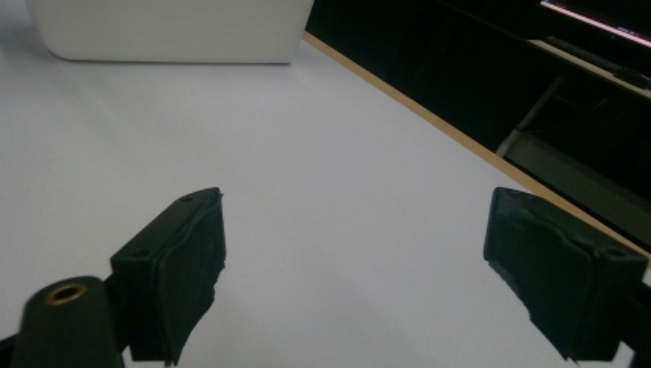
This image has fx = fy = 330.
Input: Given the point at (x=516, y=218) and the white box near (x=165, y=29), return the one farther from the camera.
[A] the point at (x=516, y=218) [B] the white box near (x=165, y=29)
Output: [B]
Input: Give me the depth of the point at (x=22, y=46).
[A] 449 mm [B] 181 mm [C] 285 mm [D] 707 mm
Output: [C]
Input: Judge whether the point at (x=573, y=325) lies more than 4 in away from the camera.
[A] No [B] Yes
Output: [A]
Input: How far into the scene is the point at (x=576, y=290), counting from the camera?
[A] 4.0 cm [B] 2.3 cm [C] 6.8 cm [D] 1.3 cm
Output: [C]
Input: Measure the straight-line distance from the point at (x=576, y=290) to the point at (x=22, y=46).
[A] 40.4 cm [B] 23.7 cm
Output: [A]
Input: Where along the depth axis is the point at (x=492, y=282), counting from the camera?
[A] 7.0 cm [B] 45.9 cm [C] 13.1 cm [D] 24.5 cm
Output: [D]
